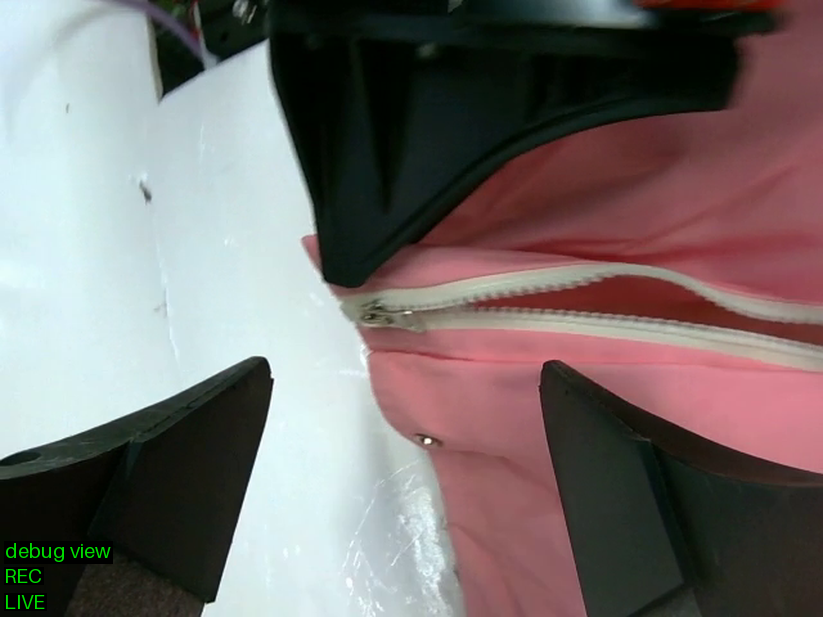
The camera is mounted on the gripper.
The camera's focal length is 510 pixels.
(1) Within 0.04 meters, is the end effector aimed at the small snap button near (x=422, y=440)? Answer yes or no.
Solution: no
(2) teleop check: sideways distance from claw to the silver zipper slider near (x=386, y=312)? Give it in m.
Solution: 0.007 meters left
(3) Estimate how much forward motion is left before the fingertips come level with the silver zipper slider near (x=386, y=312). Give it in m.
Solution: 0.030 meters
